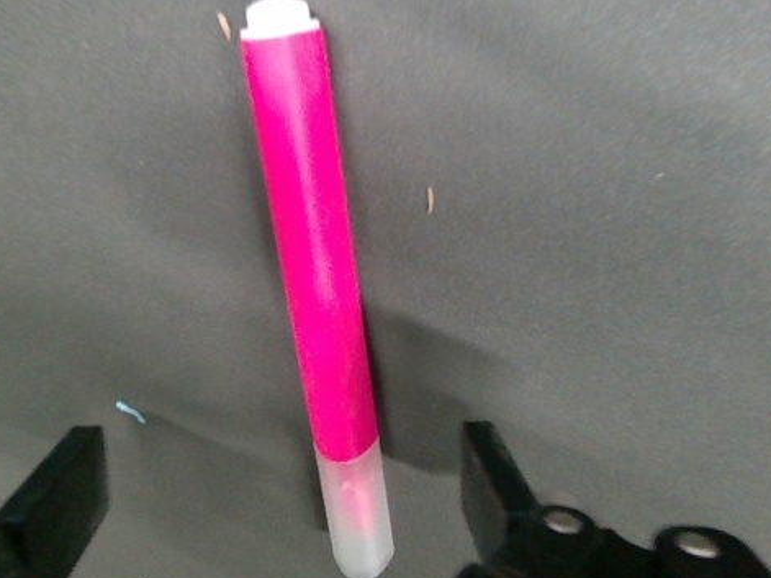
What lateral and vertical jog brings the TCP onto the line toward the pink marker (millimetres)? 9 mm to the right, 57 mm up
